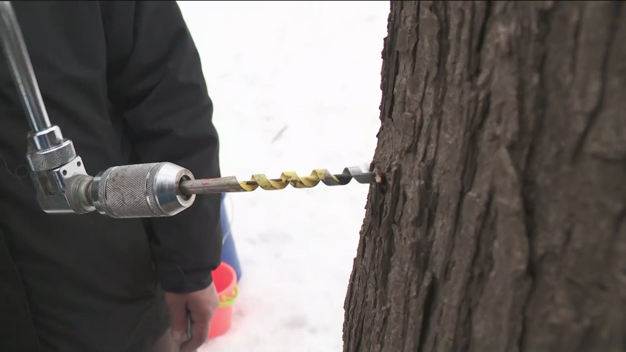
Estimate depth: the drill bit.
344 mm
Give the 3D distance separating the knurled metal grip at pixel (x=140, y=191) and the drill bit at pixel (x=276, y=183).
89 mm
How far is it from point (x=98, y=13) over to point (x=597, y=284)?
461 mm
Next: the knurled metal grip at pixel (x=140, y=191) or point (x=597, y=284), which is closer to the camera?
point (x=597, y=284)
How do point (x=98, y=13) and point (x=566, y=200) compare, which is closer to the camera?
point (x=566, y=200)
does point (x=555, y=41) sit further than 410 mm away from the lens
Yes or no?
no
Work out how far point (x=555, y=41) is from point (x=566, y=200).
84 mm
